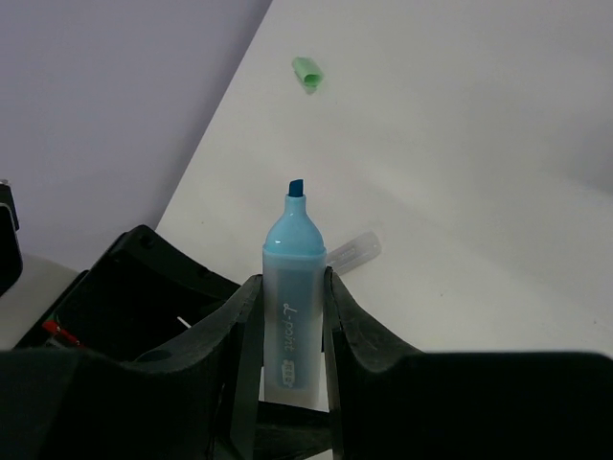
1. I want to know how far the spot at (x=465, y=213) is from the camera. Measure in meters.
0.302 m.
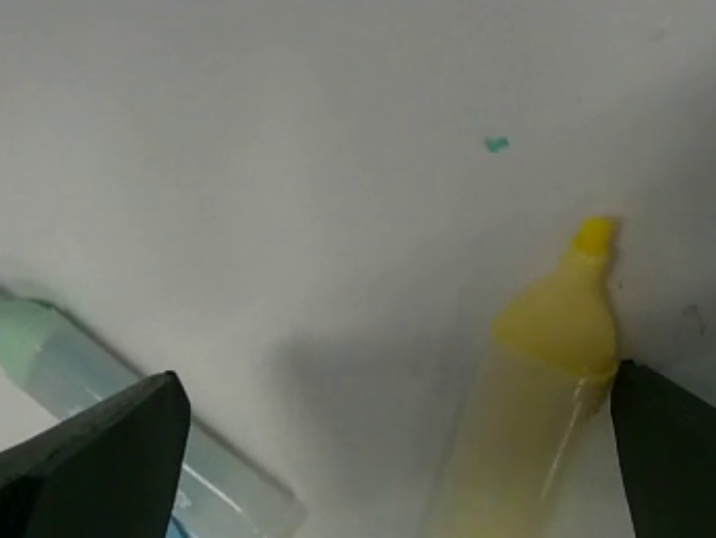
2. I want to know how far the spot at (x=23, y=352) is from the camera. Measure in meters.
0.206 m.
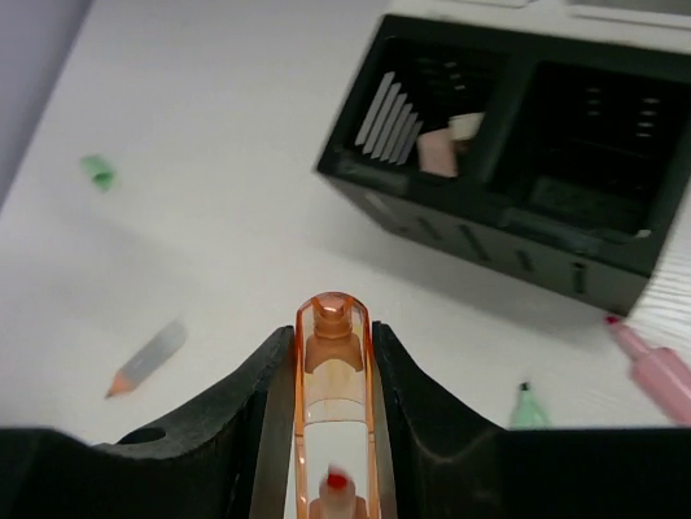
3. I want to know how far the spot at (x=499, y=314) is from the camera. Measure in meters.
0.366 m.
